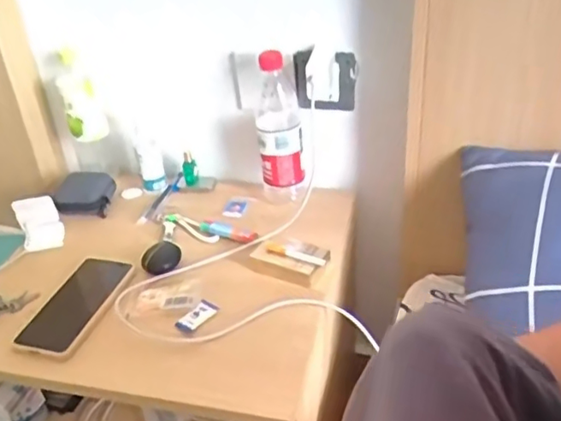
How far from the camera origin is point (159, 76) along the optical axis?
121.0 cm

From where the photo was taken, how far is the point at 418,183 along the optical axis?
848 mm

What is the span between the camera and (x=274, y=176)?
0.872m

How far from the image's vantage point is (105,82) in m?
1.263

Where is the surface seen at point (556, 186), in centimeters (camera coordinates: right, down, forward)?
(32.6, -2.9, 71.0)

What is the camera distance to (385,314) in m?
1.011

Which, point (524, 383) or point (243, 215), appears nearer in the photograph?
point (524, 383)

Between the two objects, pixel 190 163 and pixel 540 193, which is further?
pixel 190 163

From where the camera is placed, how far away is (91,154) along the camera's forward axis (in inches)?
39.32

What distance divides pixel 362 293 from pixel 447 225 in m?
0.210

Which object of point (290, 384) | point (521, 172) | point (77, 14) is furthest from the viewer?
point (77, 14)

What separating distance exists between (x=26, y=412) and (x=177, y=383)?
28.8cm

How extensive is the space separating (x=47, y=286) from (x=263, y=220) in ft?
1.006

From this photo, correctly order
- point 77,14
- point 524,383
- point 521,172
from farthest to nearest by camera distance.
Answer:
point 77,14, point 521,172, point 524,383

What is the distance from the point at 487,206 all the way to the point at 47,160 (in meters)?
0.707

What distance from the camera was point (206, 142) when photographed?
1033 millimetres

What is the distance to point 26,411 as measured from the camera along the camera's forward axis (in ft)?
2.567

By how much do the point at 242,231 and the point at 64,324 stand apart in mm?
554

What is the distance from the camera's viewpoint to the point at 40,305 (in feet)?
2.448

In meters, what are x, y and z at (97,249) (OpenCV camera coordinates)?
(-0.254, 0.054, 0.836)

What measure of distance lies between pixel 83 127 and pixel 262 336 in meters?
0.478

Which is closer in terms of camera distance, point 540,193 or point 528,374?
point 528,374

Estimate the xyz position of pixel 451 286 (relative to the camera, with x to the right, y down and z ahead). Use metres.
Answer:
(0.242, 0.107, 0.852)
